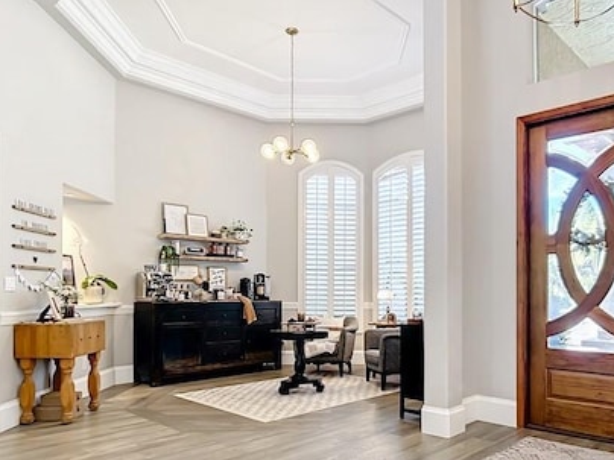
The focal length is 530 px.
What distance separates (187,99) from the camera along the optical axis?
25.1 feet

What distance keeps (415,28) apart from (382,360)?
12.4 ft

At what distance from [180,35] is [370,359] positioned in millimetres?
4422

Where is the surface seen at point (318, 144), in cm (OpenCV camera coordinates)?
(20, -131, 837)

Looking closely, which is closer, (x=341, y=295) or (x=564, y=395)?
(x=564, y=395)

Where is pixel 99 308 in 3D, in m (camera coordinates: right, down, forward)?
(-2.36, 0.92, 6.30)

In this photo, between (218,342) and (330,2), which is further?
(218,342)

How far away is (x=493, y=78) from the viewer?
446 cm

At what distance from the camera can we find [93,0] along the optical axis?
570 cm

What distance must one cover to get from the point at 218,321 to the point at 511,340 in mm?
3968

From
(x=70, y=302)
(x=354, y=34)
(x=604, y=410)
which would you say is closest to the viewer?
(x=604, y=410)

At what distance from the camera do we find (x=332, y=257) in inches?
321

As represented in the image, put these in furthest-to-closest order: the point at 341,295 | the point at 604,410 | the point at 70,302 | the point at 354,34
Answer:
the point at 341,295 > the point at 354,34 > the point at 70,302 > the point at 604,410

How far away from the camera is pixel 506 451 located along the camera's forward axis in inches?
136

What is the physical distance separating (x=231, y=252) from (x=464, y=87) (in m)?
4.47

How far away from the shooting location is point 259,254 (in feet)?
27.0

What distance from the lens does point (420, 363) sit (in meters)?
4.51

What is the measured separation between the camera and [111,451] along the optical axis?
3.82m

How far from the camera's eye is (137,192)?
7046mm

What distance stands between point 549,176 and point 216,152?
5.01 metres

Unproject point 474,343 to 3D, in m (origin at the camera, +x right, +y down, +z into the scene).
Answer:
(1.42, 0.97, 4.29)

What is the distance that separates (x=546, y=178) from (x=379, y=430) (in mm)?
2462

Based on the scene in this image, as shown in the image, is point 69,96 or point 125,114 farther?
point 125,114
